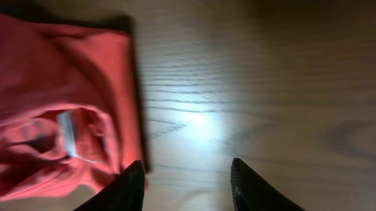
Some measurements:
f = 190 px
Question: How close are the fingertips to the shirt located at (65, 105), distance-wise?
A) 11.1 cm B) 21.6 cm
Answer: A) 11.1 cm

